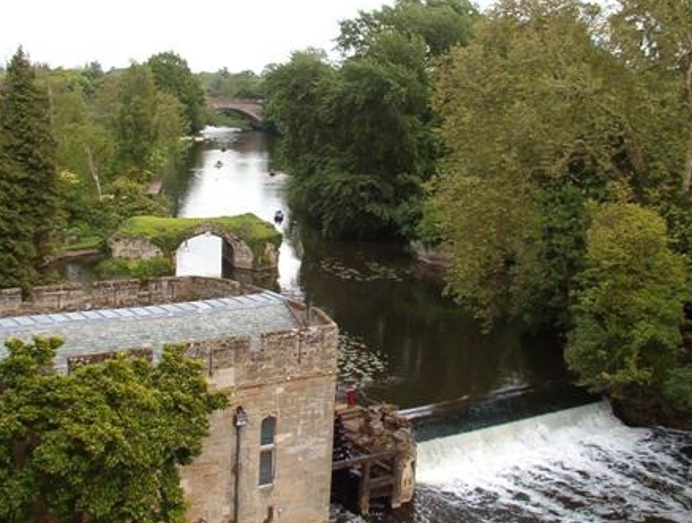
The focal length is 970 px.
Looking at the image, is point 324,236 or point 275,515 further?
point 324,236

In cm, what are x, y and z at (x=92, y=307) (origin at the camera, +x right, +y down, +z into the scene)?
(-675, 122, 2564)

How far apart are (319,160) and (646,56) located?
36515mm

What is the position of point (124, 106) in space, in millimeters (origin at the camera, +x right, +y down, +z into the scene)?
(-18031, -12583, 78139)

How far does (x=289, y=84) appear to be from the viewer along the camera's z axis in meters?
74.2

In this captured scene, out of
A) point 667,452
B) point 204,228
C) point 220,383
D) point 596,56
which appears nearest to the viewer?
point 220,383

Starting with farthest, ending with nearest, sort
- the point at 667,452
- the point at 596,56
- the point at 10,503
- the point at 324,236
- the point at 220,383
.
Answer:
1. the point at 324,236
2. the point at 596,56
3. the point at 667,452
4. the point at 220,383
5. the point at 10,503

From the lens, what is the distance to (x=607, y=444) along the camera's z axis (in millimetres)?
34742

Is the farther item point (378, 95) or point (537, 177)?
point (378, 95)

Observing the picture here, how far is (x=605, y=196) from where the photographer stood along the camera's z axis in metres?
40.9

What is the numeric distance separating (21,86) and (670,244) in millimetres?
31937

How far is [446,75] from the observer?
49.4 metres

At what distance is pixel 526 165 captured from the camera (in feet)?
138

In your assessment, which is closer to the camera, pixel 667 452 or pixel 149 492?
pixel 149 492

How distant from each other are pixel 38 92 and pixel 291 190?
31.2 m

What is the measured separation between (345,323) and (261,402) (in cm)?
2634

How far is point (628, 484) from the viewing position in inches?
1243

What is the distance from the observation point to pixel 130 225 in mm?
59778

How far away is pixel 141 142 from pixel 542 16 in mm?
41754

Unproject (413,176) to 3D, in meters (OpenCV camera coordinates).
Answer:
(4.76, -6.08, 69.58)

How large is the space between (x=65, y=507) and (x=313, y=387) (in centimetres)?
731

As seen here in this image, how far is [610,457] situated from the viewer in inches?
1326

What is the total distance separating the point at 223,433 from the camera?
22760 millimetres
